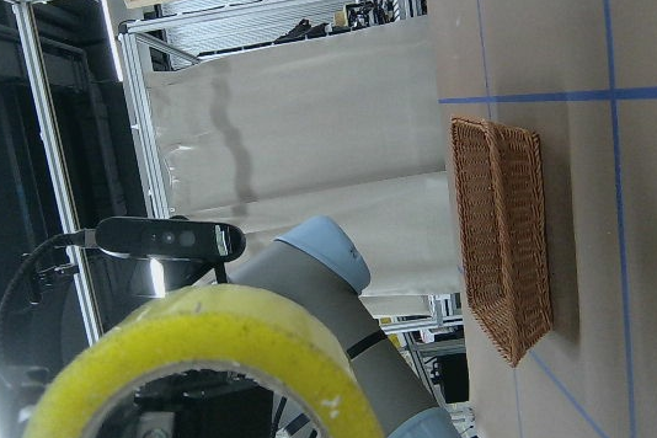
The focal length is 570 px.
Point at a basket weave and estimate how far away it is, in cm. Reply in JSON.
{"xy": [497, 155], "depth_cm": 71.9}
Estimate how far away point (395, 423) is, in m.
0.42
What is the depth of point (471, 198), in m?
0.93
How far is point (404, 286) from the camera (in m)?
1.92
